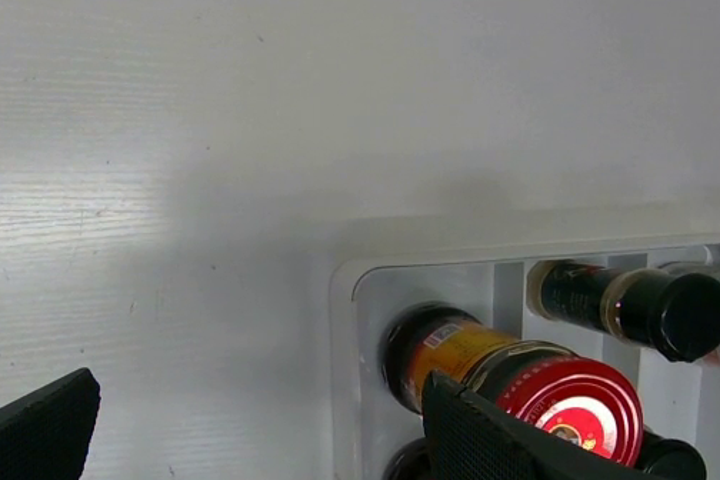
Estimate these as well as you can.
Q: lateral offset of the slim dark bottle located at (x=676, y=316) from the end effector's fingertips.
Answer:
right by 18.5 cm
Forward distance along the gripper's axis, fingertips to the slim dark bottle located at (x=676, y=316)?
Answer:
about 7.8 cm
